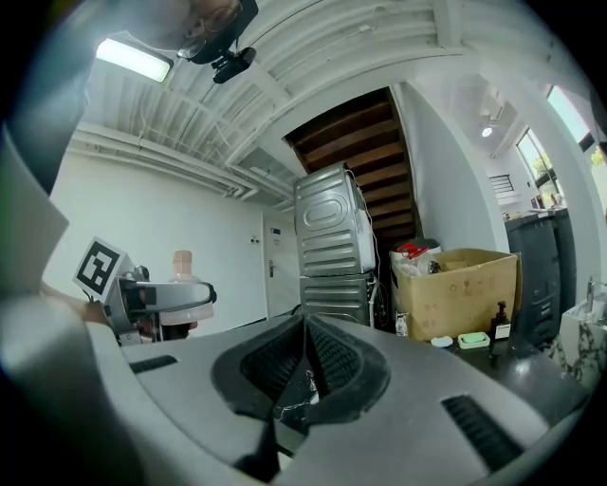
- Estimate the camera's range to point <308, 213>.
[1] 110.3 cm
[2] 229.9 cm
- 1
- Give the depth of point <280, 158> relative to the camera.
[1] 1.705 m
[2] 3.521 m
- 1
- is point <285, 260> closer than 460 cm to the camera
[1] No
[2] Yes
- 2
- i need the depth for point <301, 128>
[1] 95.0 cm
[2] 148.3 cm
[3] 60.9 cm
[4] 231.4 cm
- 2
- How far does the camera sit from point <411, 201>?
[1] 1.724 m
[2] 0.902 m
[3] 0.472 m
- 1
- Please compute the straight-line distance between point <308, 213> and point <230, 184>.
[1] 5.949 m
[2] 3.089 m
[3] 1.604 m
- 3
